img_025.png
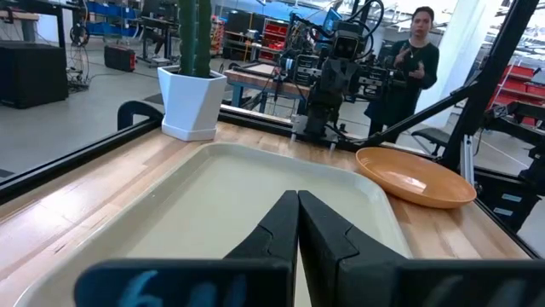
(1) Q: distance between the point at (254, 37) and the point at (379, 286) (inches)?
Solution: approx. 190.0 inches
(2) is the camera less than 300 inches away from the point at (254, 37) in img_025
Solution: yes
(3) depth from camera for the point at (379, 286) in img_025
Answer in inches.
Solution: approx. 1.7 inches
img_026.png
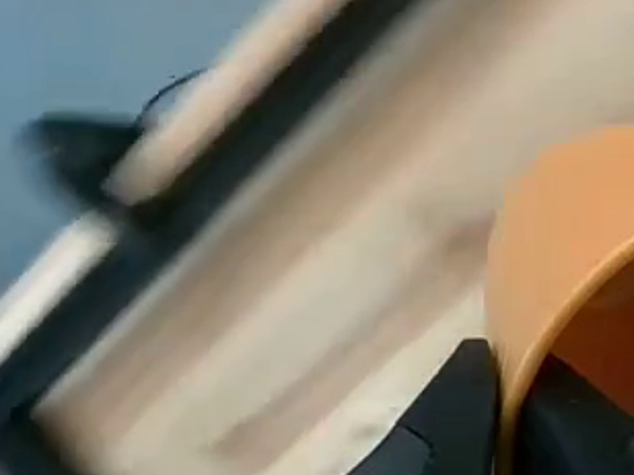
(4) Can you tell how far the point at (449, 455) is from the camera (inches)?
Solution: approx. 2.5 inches
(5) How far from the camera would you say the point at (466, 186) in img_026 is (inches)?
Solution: approx. 10.3 inches
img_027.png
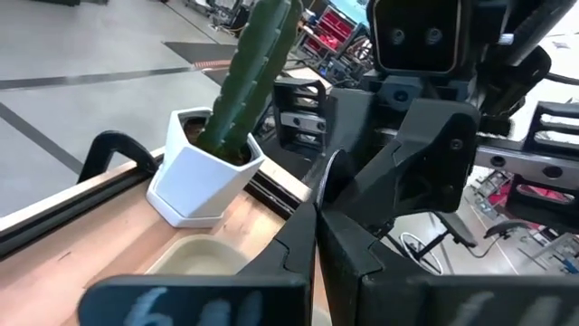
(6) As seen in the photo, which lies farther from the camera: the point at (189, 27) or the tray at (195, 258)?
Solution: the point at (189, 27)
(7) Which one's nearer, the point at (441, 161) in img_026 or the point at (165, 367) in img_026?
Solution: the point at (441, 161) in img_026
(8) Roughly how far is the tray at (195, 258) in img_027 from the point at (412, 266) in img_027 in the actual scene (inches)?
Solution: approx. 15.5 inches
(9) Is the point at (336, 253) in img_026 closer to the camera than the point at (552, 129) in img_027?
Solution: no
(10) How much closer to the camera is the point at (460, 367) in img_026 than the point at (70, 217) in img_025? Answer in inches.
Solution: 9.4 inches
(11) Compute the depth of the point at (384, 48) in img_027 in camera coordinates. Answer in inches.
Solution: approx. 6.8 inches
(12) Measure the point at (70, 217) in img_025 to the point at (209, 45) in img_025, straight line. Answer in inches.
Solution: approx. 16.3 inches
